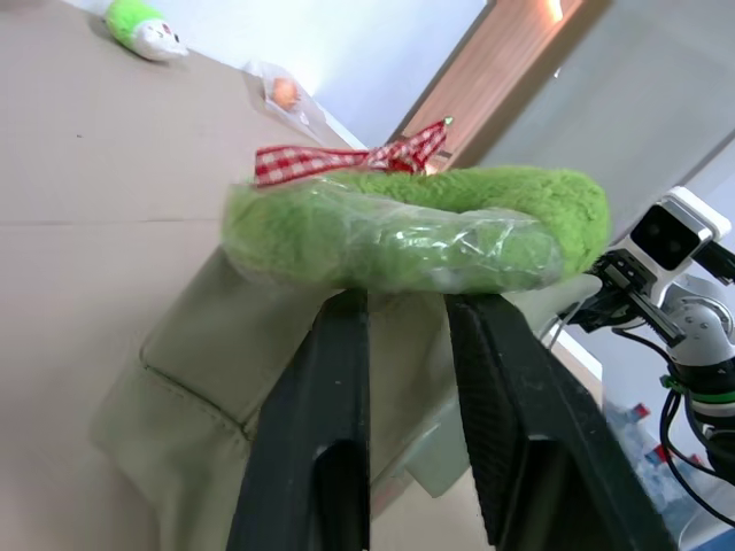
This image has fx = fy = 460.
dist pixel column 387, row 265 to pixel column 594, row 413 (inches): 1.5
pixel column 683, row 350 distance from lens (inches): 14.7
the small bright-green plush keychain at pixel column 414, row 235 distance to camera (inches): 3.0
